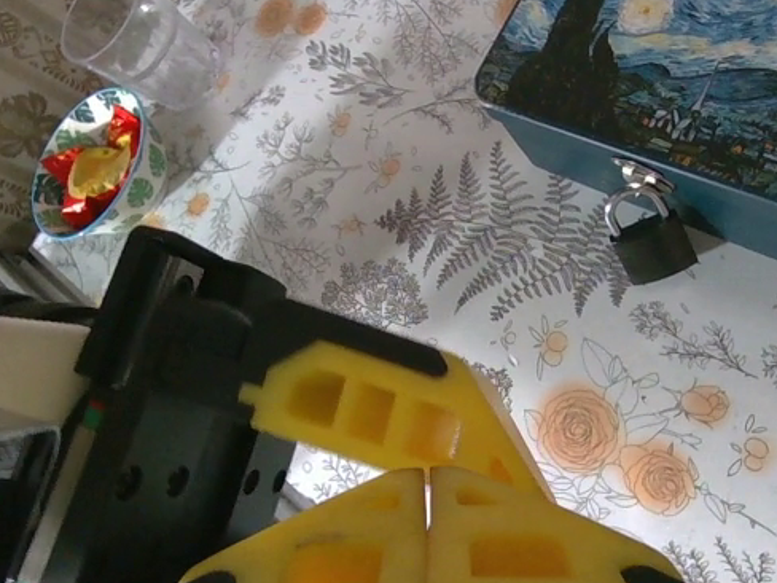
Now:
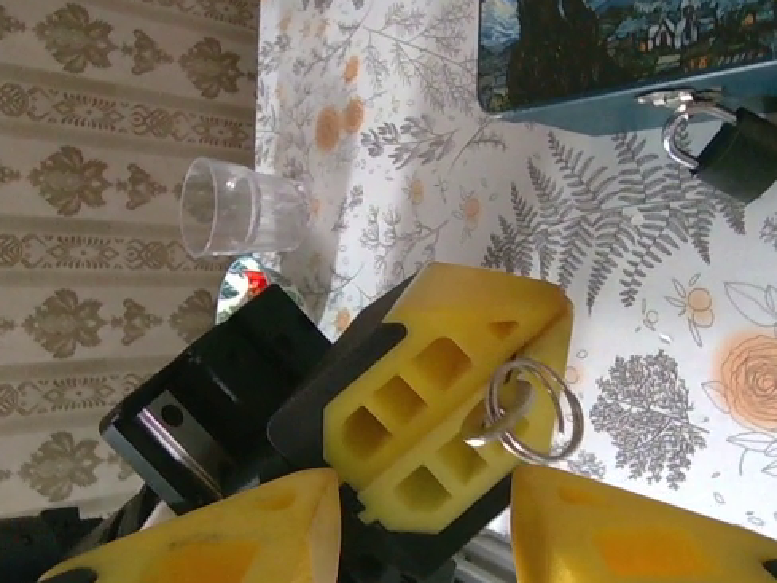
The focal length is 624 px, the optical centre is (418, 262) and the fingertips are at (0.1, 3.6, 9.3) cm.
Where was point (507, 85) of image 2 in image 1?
[509, 83]
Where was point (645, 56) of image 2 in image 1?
[644, 130]
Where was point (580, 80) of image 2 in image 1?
[578, 117]
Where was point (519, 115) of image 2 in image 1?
[503, 114]
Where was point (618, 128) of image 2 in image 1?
[560, 170]
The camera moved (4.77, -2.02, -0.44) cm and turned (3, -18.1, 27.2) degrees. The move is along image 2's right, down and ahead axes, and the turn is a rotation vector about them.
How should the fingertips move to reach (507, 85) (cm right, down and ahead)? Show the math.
Same point in image 1: (509, 83)
Lens distortion: small
Corrected for the turn = (509, 83) rotated by (-3, 18.1, -27.2) degrees = (621, 34)
Parallax in x = 621 - 507 = 114 px
Pixels from centre = 621 - 418 = 203 px
Depth = (focal length * move right - pixels from centre * move ahead) / parallax = (624 * 4.77 - 203 * (-0.44)) / 114 = (2976.48 - (-89.32)) / 114 = 3065.8 / 114 = 26.9 cm
Right of the camera = (x - centre x) * depth / focal length = (507 - 418) * 26.9 / 624 = 3.8 cm
Down from the camera = (y - centre y) * depth / focal length = (85 - 262) * 26.9 / 624 = -7.6 cm
Offset = (right, down, depth) - fingertips = (3.8, -7.6, 26.9) - (0.1, 3.6, 9.3) = (3.7, -11.2, 17.6) cm
Would closing now pinch that exact spot? no
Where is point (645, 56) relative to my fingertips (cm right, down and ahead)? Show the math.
Same point in image 1: (644, 130)
Lens distortion: small
Corrected for the turn = (644, 130) rotated by (-3, 18.1, -27.2) degrees = (792, -8)
Parallax in x = 792 - 645 = 147 px
Pixels from centre = 792 - 418 = 374 px
Depth = (focal length * move right - pixels from centre * move ahead) / parallax = (624 * 4.77 - 374 * (-0.44)) / 147 = (2976.48 - (-164.56)) / 147 = 3141.04 / 147 = 21.4 cm
Right of the camera = (x - centre x) * depth / focal length = (645 - 418) * 21.4 / 624 = 7.8 cm
Down from the camera = (y - centre y) * depth / focal length = (56 - 262) * 21.4 / 624 = -7.1 cm
Offset = (right, down, depth) - fingertips = (7.8, -7.1, 21.4) - (0.1, 3.6, 9.3) = (7.7, -10.7, 12.1) cm
Would closing now pinch that exact spot? no
